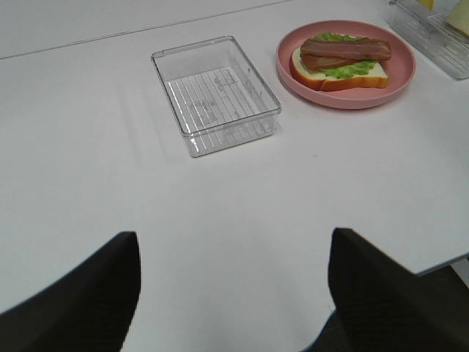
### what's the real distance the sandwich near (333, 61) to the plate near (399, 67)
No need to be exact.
Approximately 11 centimetres.

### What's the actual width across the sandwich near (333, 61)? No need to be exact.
Approximately 14 centimetres.

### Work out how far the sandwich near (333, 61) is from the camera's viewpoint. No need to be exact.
Approximately 55 centimetres.

